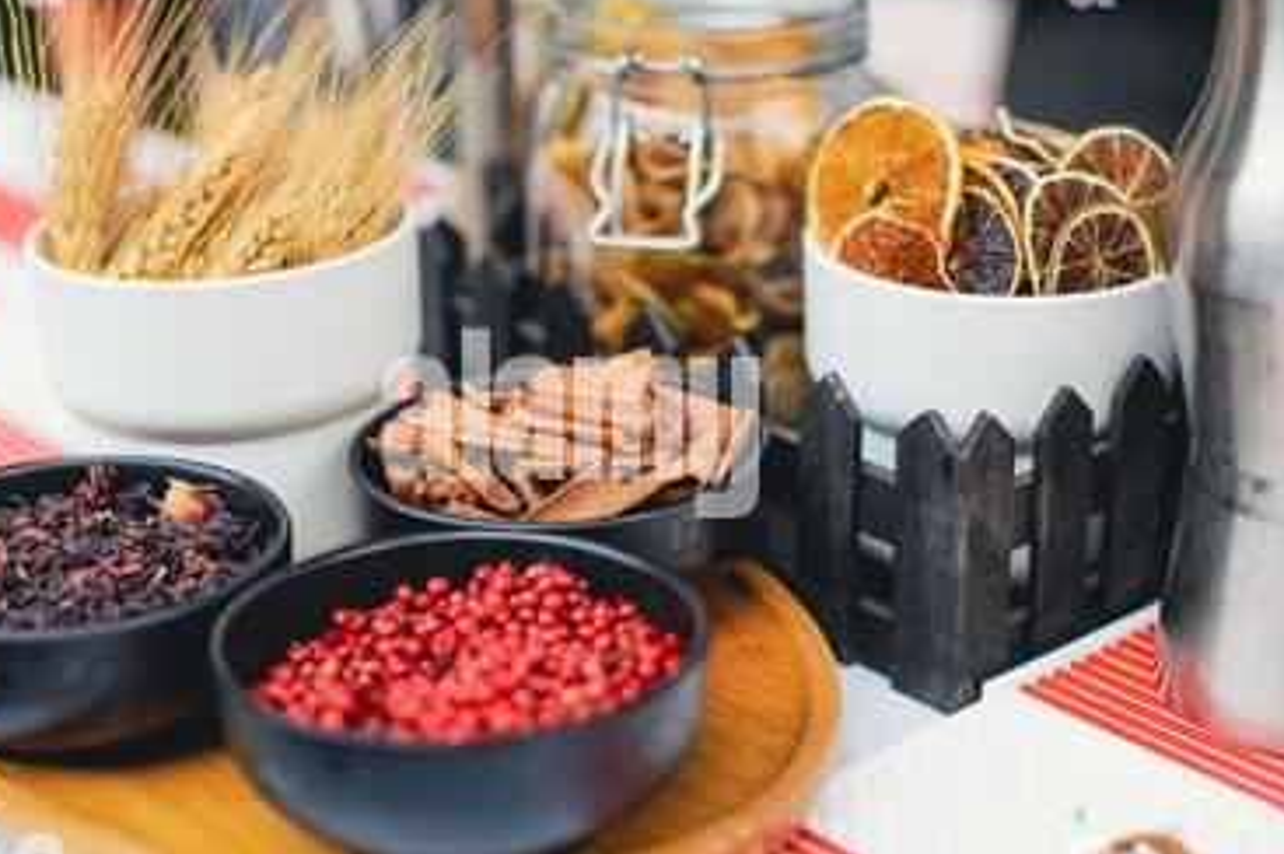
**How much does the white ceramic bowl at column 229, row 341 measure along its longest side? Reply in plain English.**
Best guess, 117 mm.

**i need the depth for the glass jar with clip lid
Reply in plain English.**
I'd estimate 1036 mm.

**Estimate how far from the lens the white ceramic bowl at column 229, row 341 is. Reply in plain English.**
Somewhere near 951 mm.

